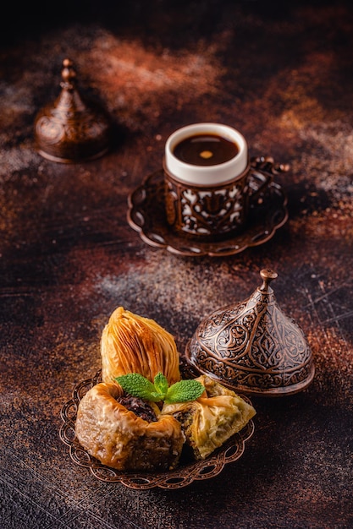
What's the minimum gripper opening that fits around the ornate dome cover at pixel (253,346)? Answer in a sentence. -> It measures about 8.0 cm.
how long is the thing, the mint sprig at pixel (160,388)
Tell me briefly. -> Best guess, 5.2 cm.
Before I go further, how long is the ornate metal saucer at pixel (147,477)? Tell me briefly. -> close to 10.7 cm
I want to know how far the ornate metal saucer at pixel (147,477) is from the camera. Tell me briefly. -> 64.9 cm.
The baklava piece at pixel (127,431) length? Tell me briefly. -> 6.7 cm.
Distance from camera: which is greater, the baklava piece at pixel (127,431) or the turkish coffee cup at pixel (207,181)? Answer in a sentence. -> I'd go with the turkish coffee cup.
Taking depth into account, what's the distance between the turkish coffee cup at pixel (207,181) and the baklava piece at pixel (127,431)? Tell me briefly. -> Roughly 23.5 cm.
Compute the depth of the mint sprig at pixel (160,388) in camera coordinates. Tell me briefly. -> 67.8 cm from the camera.
